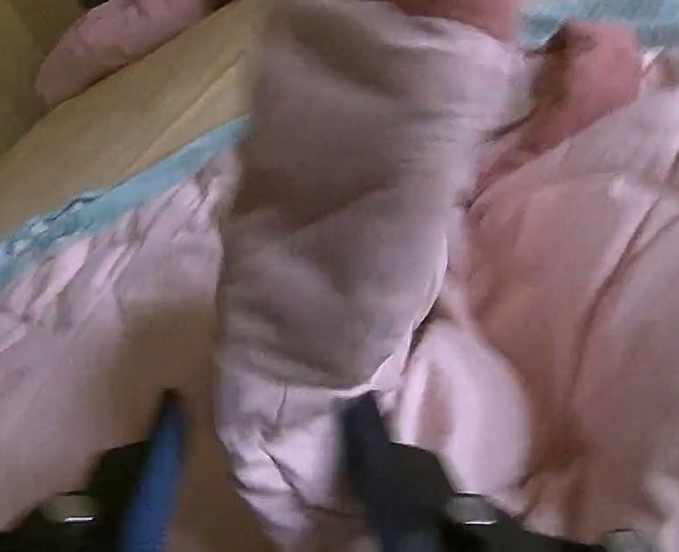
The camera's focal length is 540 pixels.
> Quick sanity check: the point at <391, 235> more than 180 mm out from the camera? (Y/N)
N.
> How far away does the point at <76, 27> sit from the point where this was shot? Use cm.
Approximately 121.1 cm.
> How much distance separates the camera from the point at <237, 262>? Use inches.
Approximately 4.6 in.
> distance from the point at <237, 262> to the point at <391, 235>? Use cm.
Approximately 3.5 cm.
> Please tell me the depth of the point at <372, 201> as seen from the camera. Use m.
Approximately 0.102 m.
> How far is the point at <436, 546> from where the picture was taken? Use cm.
Approximately 7.6 cm.
